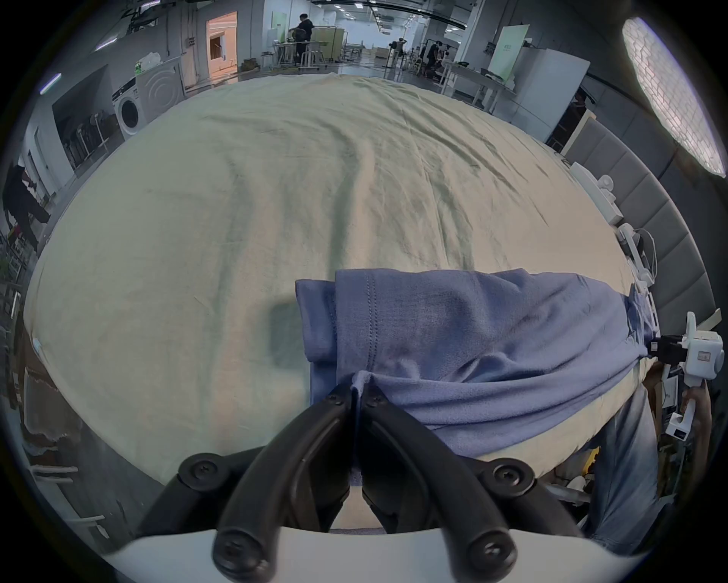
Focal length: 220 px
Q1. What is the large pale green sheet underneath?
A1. A bluish-purple garment

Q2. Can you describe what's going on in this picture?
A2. In a large indoor workspace, a black gripper holds the near edge of a bluish-purple piece of clothing on a wide, pale sheet, while a white device holds its right end.

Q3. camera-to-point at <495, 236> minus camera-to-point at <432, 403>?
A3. 8.3cm

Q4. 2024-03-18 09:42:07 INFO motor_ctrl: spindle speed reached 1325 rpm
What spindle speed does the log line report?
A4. 1325 rpm

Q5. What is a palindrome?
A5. A palindrome is a word or phrase that reads the same forwards and backwards, such as "level".

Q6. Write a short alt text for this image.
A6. A black two-fingered gripper pinches a bluish-purple garment lying on a pale green sheet.

